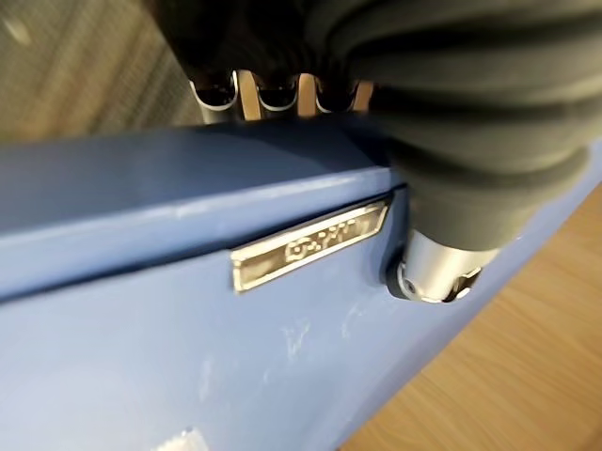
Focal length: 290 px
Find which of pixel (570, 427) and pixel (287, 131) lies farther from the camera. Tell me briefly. Pixel (570, 427) is the more distant one.
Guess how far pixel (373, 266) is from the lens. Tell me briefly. Somewhere near 9.6 centimetres.
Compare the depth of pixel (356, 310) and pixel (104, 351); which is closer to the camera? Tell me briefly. Pixel (104, 351) is closest.
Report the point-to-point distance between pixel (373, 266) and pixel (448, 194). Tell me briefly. Just about 3.5 centimetres.
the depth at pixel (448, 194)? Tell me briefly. I'd say 7.0 centimetres.
